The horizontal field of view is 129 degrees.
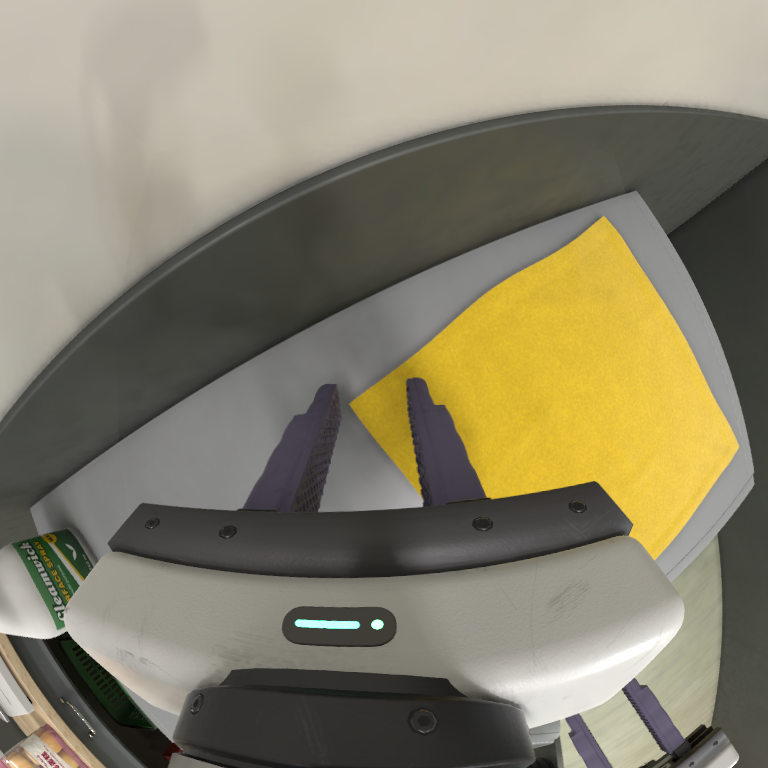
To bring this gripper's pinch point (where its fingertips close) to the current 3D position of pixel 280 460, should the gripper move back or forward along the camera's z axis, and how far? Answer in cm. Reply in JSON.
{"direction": "back", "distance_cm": 8.7}

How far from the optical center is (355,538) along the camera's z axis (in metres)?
0.067

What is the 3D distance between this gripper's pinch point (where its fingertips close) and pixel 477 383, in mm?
98

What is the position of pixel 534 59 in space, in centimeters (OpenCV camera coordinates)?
(6.9, -14.8, 9.3)

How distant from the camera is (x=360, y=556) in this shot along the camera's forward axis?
6.2 cm

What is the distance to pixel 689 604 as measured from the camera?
3.160ft

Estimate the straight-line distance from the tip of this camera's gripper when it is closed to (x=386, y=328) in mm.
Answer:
85

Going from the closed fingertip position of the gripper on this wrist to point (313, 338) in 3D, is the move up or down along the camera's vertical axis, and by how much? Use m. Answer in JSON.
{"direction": "up", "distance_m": 0.047}

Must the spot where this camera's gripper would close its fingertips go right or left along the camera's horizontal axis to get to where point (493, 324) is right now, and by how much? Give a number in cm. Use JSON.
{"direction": "right", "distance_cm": 9.7}

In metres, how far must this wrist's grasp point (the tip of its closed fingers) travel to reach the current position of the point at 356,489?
0.092

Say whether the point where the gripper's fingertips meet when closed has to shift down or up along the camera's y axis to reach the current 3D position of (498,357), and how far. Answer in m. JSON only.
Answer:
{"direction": "up", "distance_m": 0.031}

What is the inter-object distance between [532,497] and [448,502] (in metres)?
0.025

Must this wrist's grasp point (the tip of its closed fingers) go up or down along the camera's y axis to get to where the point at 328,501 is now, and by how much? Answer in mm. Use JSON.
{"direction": "down", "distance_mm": 85}

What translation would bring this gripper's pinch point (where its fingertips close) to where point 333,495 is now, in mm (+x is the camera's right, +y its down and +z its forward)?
(-34, 80, 52)

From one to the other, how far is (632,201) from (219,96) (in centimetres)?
42.4

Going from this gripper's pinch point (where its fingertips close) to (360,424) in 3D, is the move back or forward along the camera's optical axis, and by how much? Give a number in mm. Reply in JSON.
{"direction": "forward", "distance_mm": 57}

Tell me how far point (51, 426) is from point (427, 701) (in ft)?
0.935

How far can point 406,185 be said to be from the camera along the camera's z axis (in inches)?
6.07

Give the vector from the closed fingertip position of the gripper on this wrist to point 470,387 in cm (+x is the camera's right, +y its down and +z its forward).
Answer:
(7.5, -0.7, 5.5)

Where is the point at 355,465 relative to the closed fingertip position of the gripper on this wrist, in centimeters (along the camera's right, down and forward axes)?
(-1.6, 5.5, 5.4)
